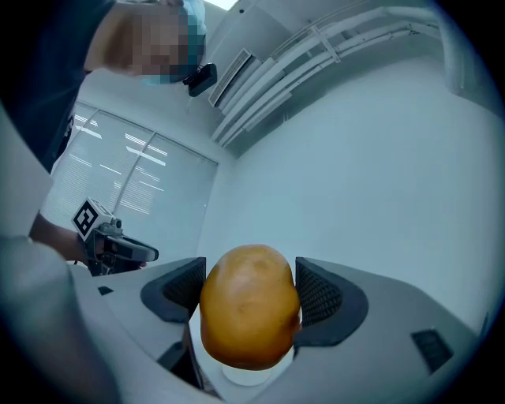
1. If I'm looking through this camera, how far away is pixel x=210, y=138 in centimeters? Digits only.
195
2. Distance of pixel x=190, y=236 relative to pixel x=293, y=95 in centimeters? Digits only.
253
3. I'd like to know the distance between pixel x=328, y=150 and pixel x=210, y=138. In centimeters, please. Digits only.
191
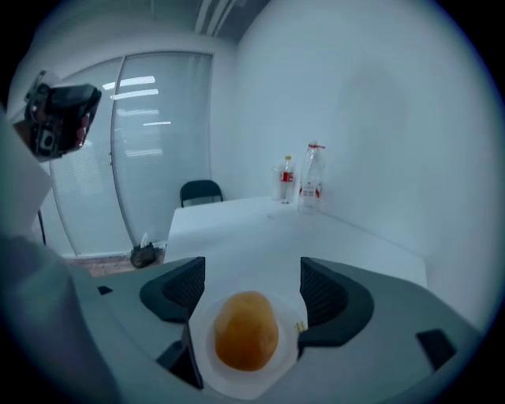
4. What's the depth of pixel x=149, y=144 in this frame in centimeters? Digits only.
98
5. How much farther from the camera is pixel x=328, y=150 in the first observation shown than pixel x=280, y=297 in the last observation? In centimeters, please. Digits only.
64
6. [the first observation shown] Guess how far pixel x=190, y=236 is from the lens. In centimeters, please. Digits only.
147
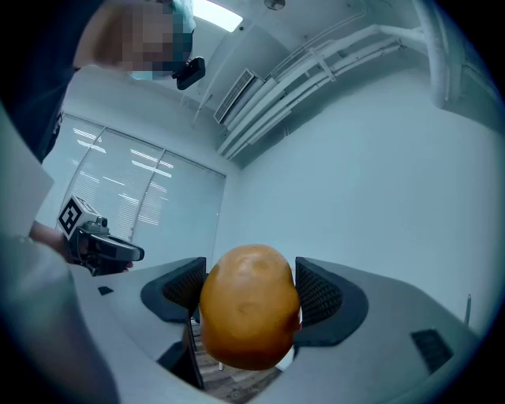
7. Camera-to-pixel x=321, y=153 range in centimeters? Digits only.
109
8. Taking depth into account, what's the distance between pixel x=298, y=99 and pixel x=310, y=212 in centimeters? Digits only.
139
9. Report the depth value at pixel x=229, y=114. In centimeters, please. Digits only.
159
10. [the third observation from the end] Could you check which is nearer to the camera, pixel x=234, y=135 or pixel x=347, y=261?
pixel x=347, y=261
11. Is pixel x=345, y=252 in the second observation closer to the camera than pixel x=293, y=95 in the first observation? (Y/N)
Y
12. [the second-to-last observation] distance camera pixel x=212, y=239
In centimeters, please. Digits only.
34
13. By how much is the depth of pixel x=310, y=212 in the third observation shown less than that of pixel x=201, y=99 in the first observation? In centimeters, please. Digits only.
91
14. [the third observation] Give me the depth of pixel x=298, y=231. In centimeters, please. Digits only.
106
